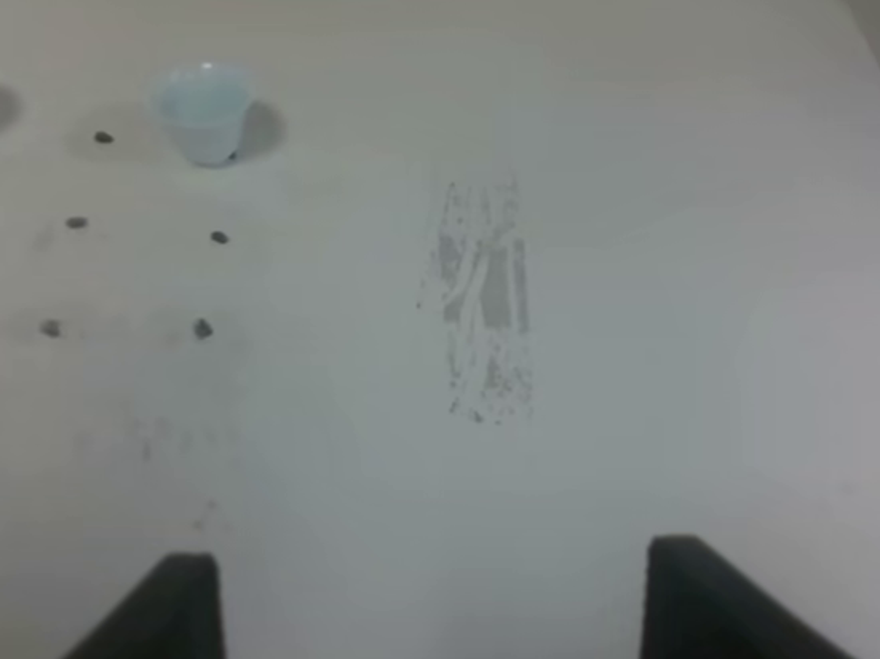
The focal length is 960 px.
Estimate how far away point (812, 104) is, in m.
0.604
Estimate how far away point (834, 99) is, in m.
0.609
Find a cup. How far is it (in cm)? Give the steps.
Location: (200, 101)
Opposite edges: (185, 156), (211, 62)
Span in the image = √((211 - 185)² + (156 - 62)²) = 98 px
Actual span ≈ 5.6 cm
Depth = focal length · actual span / span in the image = 960 · 5.6 / 98 = 54.9 cm
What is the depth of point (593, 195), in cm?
54.6
